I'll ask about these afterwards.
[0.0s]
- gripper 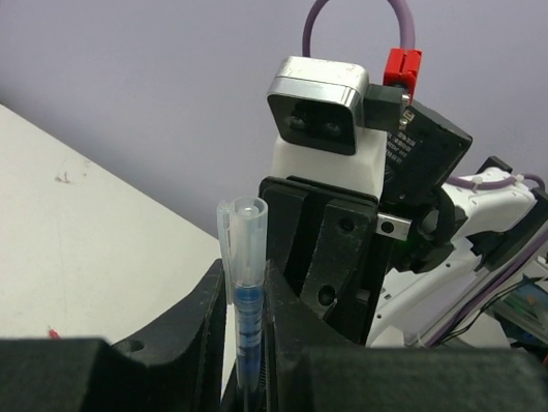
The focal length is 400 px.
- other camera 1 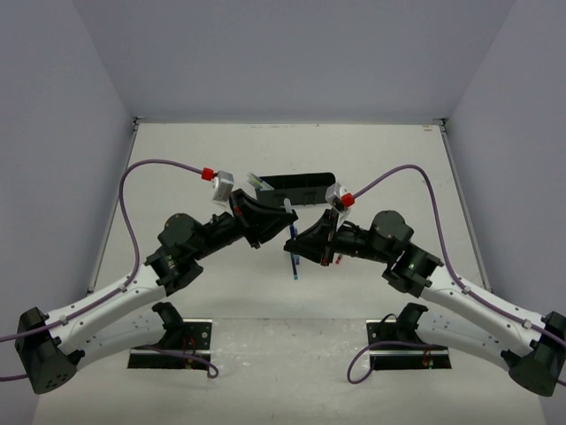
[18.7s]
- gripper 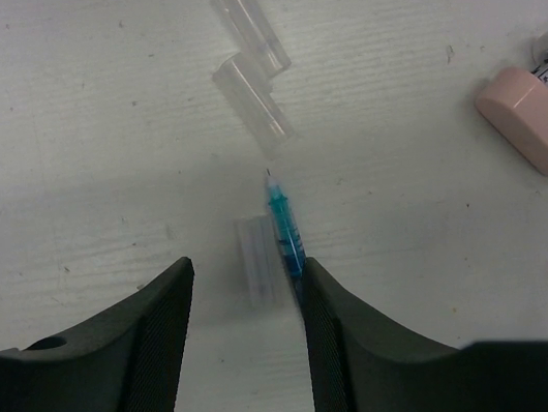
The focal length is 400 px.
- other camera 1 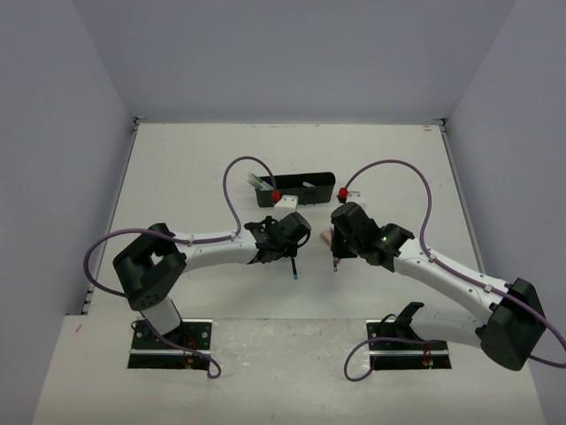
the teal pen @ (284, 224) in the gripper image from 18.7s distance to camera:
17.6 cm
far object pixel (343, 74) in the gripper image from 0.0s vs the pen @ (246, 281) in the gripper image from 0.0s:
Pixel (343, 74) in the gripper image from 0.0s
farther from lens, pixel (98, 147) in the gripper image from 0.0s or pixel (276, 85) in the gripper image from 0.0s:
Pixel (98, 147) in the gripper image from 0.0s
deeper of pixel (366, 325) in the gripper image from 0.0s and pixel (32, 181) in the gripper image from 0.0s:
Pixel (32, 181) in the gripper image from 0.0s
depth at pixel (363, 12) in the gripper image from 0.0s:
63.1 cm
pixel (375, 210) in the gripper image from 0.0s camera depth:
18.7 cm
